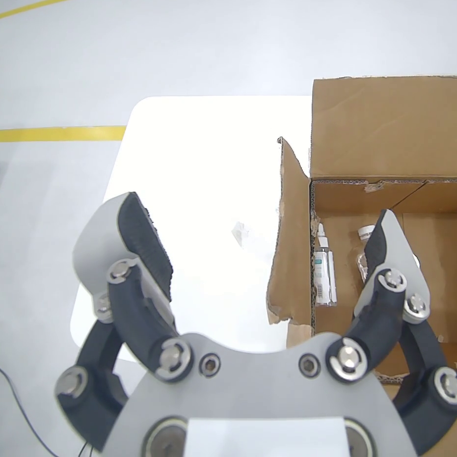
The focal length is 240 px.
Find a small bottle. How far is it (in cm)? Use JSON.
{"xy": [324, 259], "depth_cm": 40.0}
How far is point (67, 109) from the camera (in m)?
1.442
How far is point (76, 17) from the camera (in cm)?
173.6
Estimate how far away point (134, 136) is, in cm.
57.3
